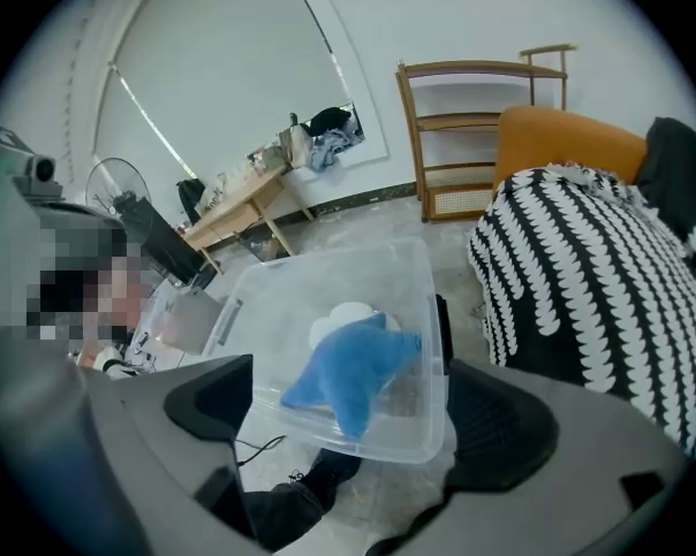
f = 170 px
What's the z-distance of point x=266, y=304 from the camera? Roughly is fine.
Answer: roughly 65 cm
how far away is point x=295, y=213 from the camera in this shot
Roughly is fine.
Answer: roughly 125 cm
40 cm: is point x=369, y=137 farther than that from the camera? True or false?
Answer: true
point x=449, y=202 or point x=496, y=228 nearer to camera
Answer: point x=496, y=228
I want to know how far point x=335, y=179 is from the camera. Roughly is fine.
Answer: roughly 99 cm
depth of point x=479, y=319
Roughly is fine.
Answer: roughly 48 cm
